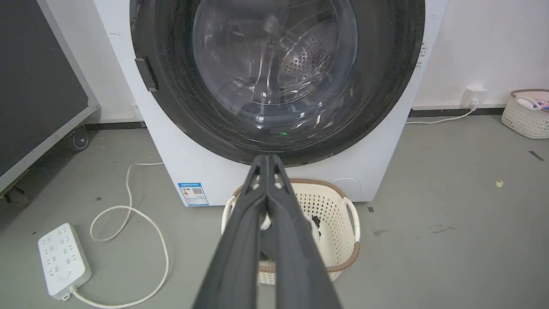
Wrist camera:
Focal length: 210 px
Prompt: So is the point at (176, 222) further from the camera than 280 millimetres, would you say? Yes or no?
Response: Yes.

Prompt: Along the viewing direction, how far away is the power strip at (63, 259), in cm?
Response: ~55.6 centimetres.

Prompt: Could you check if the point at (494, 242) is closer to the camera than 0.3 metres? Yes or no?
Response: No.

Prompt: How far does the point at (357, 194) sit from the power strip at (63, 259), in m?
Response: ~0.871 metres.

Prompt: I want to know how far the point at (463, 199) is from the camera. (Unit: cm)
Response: ~67.4 centimetres.

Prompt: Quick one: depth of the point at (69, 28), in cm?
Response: ~82.4 centimetres.

